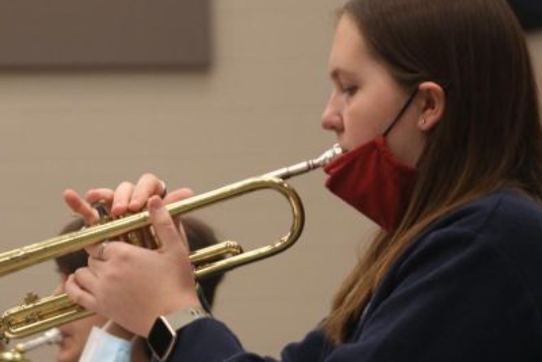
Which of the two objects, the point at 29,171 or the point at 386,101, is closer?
the point at 386,101

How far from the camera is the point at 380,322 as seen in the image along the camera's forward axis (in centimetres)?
328

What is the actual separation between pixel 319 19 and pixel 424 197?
12150 mm

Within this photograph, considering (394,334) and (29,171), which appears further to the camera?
(29,171)

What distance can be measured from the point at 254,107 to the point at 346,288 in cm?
1174

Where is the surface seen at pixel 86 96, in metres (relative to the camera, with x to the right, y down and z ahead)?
(-0.84, -0.38, 15.03)

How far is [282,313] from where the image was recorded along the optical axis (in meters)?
15.1

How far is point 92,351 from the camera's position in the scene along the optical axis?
4919mm

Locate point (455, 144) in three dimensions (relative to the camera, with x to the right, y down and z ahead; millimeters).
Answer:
(195, -39, 3504)

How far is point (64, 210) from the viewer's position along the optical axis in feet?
48.6

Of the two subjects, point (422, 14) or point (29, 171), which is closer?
point (422, 14)

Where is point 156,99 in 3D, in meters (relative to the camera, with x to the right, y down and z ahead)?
(-0.52, -0.37, 15.19)

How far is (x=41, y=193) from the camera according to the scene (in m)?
14.9

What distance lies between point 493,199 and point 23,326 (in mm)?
1172

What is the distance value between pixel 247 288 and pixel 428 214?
37.9ft

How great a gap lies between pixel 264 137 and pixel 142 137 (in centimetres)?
63

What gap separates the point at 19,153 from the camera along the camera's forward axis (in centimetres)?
1487

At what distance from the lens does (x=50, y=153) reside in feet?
48.9

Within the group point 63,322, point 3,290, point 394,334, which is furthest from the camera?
point 3,290

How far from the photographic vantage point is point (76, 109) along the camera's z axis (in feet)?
49.2

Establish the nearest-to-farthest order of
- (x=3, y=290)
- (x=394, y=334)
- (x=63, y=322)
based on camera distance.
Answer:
(x=394, y=334) → (x=63, y=322) → (x=3, y=290)

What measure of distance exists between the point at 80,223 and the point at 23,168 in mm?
10270

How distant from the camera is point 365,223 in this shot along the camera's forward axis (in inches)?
608
